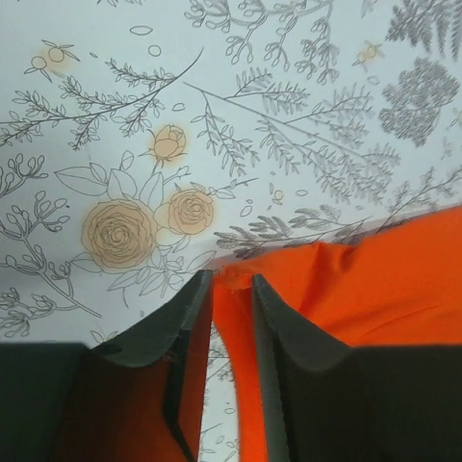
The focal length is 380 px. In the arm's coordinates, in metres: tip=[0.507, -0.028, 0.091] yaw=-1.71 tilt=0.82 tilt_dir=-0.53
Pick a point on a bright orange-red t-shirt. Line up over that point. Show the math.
Bright orange-red t-shirt: pixel (457, 274)
Going straight down, the gripper lands at: (182, 250)
Offset right in the picture ≈ 0.214 m
Offset up in the picture ≈ -0.031 m
Picture right, in the arm's axes = (cos(yaw), sin(yaw)) = (cos(-1.71), sin(-1.71)) = (-0.139, -0.990)
Picture up, in the arm's axes = (-sin(yaw), cos(yaw)) = (0.990, -0.139)
Move = offset right * picture right + offset up * picture up = 0.214 * (-0.139, -0.990) + (-0.031) * (0.990, -0.139) = (-0.060, -0.208) m
Goal = tip + move = (0.507, -0.028) + (-0.060, -0.208) = (0.447, -0.236) m
Distance to move = sqrt((-0.060)^2 + (-0.208)^2) = 0.216 m
Lined up before the move (within 0.02 m)? 0.216 >= 0.02, so no
